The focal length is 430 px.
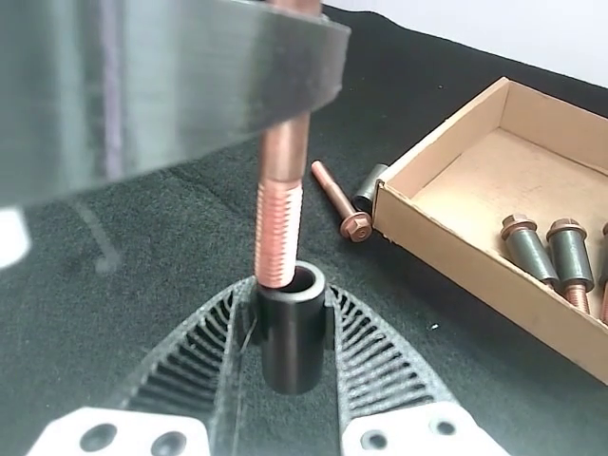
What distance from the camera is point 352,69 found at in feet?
1.358

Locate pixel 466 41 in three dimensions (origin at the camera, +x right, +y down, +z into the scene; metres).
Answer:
(0.164, -0.177, 0.423)

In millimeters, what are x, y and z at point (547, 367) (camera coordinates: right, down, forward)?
(133, 78, 231)

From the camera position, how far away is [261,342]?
128mm

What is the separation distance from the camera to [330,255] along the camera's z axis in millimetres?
291

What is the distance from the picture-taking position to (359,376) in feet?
0.302

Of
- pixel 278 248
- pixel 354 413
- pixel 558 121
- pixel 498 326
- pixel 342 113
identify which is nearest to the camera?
pixel 354 413

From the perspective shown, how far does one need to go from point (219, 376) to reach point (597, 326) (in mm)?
191

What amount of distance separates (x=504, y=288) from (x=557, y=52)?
265 millimetres

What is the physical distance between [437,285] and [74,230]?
0.259 meters

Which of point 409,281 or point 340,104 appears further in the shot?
point 340,104

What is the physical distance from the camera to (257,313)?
123 millimetres

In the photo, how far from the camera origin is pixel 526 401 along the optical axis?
0.723ft

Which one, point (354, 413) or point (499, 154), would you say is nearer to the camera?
point (354, 413)

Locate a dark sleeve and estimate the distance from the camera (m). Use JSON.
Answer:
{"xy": [293, 337], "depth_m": 0.122}

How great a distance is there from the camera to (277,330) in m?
0.121

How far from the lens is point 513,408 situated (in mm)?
218

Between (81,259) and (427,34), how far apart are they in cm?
39.2
